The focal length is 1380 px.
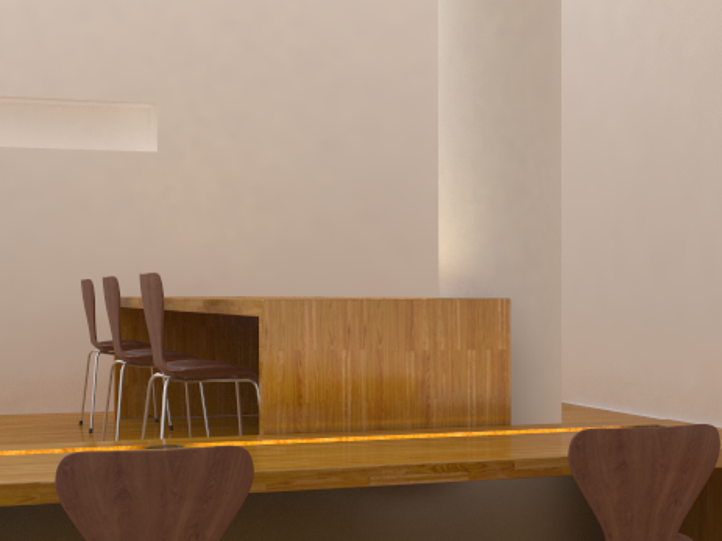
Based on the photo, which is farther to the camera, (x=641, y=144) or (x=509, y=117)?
(x=641, y=144)

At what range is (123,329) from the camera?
22.6 ft

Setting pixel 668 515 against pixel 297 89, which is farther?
pixel 297 89

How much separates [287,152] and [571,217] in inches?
63.9

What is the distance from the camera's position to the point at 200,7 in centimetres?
757

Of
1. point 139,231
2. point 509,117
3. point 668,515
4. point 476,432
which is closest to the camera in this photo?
point 668,515

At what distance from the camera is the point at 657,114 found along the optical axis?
6.81 meters

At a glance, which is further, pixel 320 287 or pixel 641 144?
pixel 320 287

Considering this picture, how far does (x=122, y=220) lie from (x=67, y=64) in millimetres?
855

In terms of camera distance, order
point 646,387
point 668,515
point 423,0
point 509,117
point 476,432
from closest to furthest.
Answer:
point 668,515 → point 476,432 → point 509,117 → point 646,387 → point 423,0

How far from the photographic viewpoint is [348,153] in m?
7.81

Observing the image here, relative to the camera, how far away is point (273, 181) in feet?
25.2

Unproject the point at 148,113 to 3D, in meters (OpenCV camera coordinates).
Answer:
(-1.16, -0.86, 7.70)

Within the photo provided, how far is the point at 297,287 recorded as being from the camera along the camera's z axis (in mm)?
7706

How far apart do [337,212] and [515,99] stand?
325 centimetres

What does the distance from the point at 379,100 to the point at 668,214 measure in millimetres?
1941

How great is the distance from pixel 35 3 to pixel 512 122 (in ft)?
11.8

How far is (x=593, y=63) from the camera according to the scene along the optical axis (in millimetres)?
7476

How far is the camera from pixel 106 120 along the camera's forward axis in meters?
7.63

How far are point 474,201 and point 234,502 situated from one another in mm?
2059

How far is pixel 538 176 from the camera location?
4.64 meters

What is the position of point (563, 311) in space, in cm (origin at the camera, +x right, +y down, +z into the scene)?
(115, 23, 780)

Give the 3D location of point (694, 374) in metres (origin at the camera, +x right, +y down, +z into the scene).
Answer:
(1.58, 0.49, 6.45)
